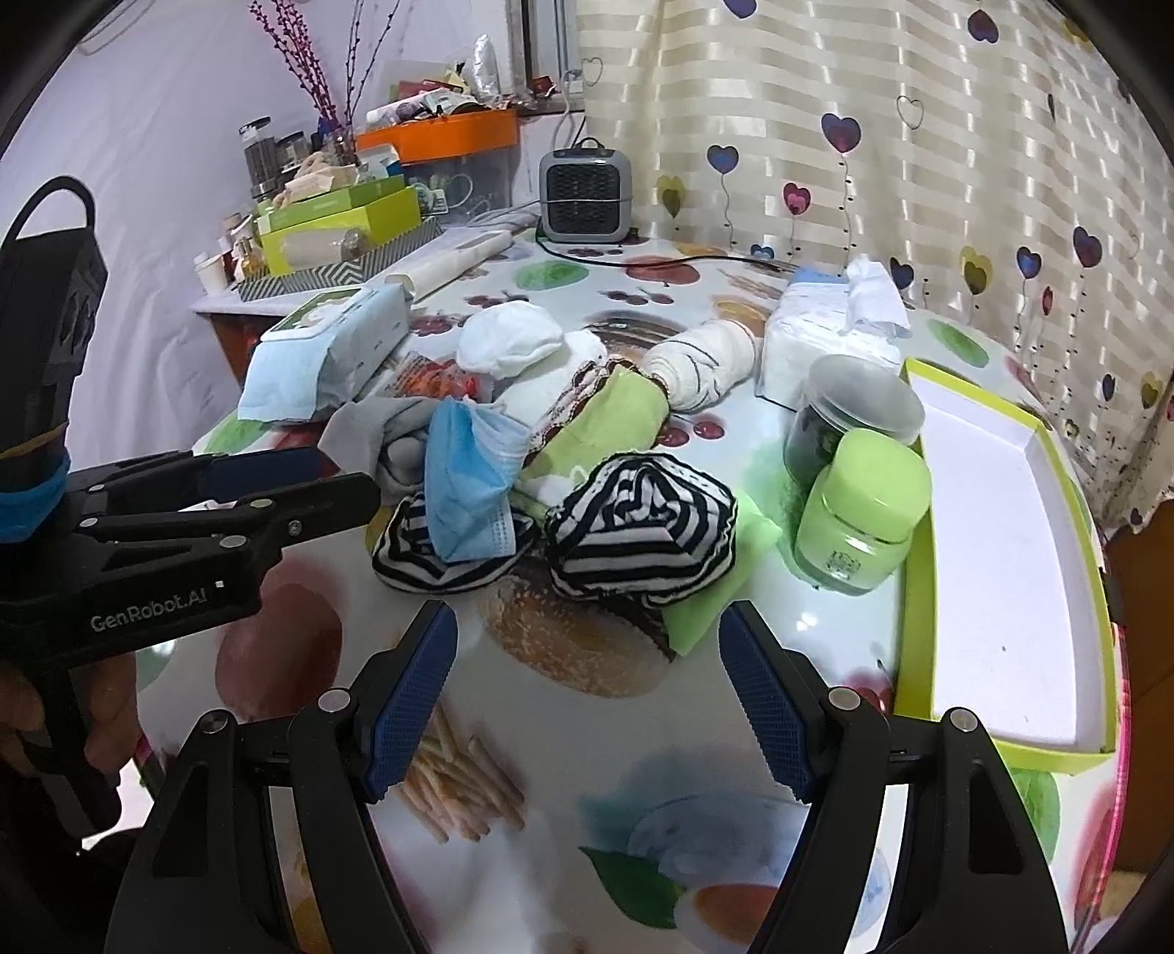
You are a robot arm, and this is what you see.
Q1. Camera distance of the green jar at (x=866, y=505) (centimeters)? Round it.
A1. The green jar at (x=866, y=505) sits about 15 centimeters away.

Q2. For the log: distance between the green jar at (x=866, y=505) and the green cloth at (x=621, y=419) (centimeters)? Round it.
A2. Somewhere around 13 centimeters.

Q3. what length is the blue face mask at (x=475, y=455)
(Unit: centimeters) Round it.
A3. Estimated 6 centimeters.

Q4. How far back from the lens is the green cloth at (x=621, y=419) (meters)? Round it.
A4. 0.23 meters.

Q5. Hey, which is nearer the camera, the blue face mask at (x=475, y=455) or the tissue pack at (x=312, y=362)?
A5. the blue face mask

